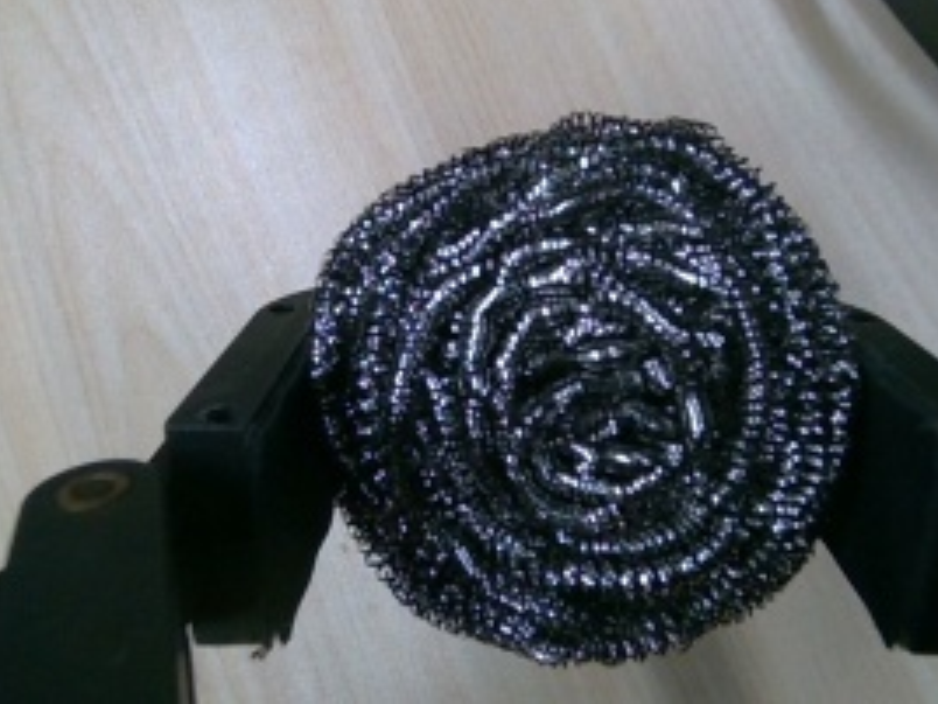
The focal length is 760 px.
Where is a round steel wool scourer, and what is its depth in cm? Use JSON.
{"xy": [586, 373], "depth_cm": 6.1}
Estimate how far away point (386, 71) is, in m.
0.159
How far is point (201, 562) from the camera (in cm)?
6.5
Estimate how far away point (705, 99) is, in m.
0.151
